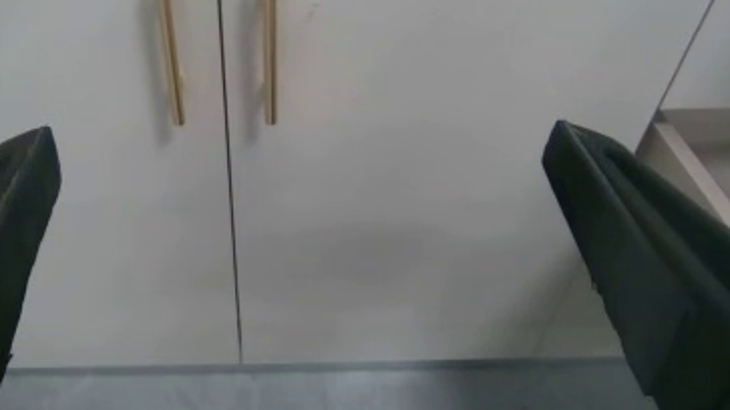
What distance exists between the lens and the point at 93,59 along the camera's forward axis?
19.60 inches

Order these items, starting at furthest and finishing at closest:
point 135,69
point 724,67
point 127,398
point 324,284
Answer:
point 127,398
point 324,284
point 724,67
point 135,69

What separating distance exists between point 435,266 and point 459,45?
0.974ft

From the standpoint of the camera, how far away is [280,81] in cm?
54.4

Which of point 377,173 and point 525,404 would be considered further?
point 525,404

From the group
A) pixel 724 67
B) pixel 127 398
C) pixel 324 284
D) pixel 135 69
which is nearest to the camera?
pixel 135 69

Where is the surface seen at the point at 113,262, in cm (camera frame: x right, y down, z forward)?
(-27.4, 6.3, 68.4)

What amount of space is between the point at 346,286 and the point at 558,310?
0.28 m

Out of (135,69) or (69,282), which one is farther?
(69,282)

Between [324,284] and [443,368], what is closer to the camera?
[324,284]

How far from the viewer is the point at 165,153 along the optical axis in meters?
0.58

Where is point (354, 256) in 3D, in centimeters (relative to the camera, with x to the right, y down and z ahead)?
(-1.4, 5.5, 73.5)

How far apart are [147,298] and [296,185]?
0.25m

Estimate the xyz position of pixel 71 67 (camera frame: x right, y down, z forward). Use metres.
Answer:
(-0.239, -0.113, 0.500)

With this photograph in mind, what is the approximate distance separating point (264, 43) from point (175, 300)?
0.37 metres

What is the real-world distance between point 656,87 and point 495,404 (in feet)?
1.83

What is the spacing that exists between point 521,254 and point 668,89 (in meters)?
0.24

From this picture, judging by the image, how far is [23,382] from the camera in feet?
2.97

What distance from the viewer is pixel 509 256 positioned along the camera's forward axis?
0.77 metres

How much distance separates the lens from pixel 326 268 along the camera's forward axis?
74.4cm

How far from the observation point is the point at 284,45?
51.9cm

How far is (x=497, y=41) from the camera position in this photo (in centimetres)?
55.1

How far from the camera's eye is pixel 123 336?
79.3 centimetres
